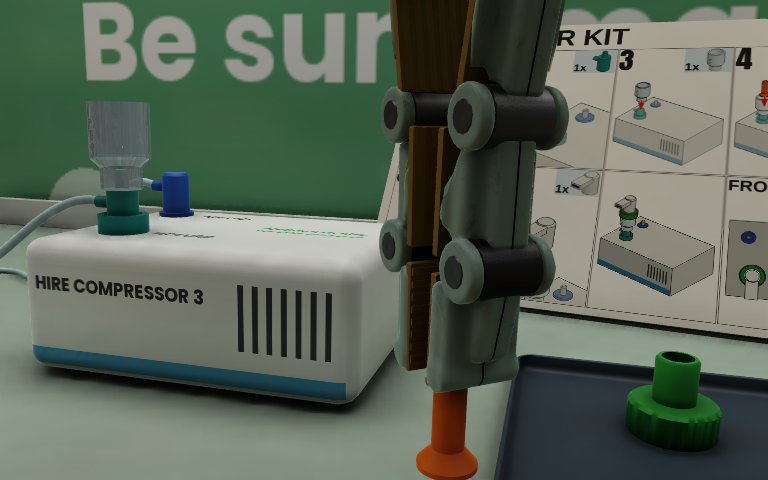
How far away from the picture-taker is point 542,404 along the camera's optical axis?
0.386m

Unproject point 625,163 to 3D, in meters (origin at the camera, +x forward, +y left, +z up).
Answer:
(0.604, -0.220, 0.070)

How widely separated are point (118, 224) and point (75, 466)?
16.2cm

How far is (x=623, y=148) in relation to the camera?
610mm

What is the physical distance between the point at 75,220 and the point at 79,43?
25.4 centimetres

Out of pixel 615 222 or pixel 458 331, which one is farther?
pixel 615 222

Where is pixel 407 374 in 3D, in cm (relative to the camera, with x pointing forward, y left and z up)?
(43.8, -1.6, -8.9)

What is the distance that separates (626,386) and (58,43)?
2.989 feet

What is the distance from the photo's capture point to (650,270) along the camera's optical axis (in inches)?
22.13

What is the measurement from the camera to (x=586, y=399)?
39.5 cm

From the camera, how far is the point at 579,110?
2.094ft

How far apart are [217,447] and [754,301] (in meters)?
0.428

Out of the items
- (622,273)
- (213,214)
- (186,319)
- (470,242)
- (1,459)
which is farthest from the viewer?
(622,273)

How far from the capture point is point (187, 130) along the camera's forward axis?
0.933 meters

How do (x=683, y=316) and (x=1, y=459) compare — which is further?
(x=683, y=316)

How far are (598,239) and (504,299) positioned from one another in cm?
39.7

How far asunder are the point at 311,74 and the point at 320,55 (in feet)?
0.089

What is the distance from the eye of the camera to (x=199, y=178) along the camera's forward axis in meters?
0.941

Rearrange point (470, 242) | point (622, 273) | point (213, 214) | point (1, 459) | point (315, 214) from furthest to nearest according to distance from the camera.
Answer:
point (315, 214) > point (622, 273) > point (213, 214) > point (1, 459) > point (470, 242)

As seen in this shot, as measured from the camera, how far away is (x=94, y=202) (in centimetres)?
43.8

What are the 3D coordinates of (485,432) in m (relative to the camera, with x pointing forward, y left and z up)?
(0.358, -0.055, -0.104)

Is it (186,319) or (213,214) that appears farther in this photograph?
(213,214)

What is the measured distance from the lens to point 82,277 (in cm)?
40.0
